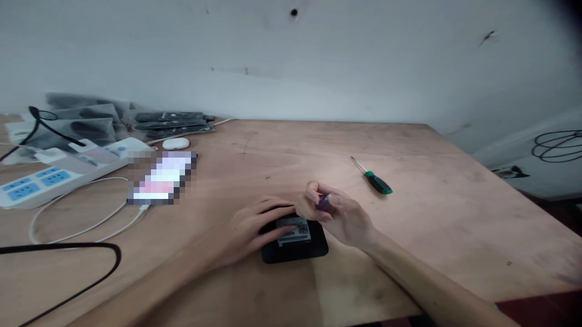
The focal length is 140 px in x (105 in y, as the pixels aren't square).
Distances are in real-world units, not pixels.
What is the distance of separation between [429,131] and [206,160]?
2.631ft

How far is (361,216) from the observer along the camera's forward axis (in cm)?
17.0

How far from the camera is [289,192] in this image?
12.66 inches

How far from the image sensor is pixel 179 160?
34.6 centimetres

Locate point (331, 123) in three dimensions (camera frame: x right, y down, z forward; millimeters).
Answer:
(153, -201, 528)

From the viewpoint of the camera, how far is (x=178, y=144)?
381 mm

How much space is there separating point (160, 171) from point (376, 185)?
0.499 meters

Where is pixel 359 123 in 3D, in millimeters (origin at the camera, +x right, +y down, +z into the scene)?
(264, -206, 547)

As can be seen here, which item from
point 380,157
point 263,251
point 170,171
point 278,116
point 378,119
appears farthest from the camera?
point 378,119

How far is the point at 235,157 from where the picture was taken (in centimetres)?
38.4

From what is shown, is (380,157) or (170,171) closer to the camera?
(170,171)

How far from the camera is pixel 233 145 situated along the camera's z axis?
412 mm

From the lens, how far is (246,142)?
16.77 inches

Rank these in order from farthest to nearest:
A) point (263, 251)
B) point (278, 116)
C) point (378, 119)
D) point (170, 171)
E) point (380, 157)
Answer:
1. point (378, 119)
2. point (278, 116)
3. point (380, 157)
4. point (170, 171)
5. point (263, 251)

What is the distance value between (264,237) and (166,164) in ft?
1.002

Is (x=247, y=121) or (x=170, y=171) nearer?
(x=170, y=171)

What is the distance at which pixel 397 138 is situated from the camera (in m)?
0.503

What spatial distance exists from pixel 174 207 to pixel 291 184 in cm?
24.6

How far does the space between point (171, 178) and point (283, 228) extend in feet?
0.989

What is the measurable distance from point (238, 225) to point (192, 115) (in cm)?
44.4

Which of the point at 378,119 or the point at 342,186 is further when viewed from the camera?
the point at 378,119

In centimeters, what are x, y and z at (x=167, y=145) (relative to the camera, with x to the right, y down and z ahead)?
(-32.2, -6.8, 37.5)

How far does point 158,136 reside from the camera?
0.391 meters
